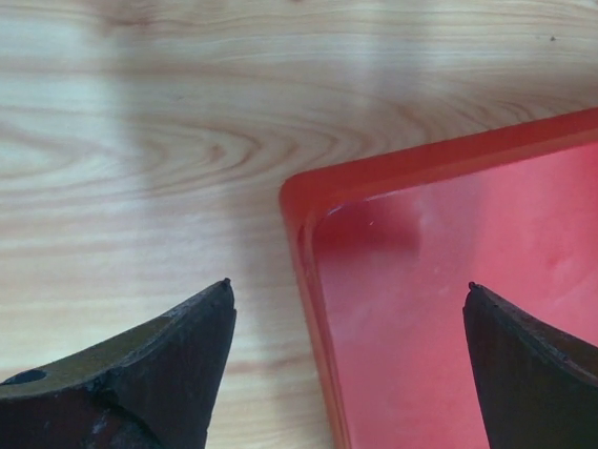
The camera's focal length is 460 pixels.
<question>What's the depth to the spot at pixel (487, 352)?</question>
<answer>About 4.6 inches.</answer>
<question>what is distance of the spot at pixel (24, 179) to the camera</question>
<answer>About 8.0 inches.</answer>
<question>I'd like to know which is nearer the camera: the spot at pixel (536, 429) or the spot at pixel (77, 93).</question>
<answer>The spot at pixel (536, 429).</answer>
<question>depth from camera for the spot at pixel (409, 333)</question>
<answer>About 6.8 inches.</answer>
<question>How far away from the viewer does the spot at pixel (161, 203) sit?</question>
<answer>About 8.5 inches.</answer>
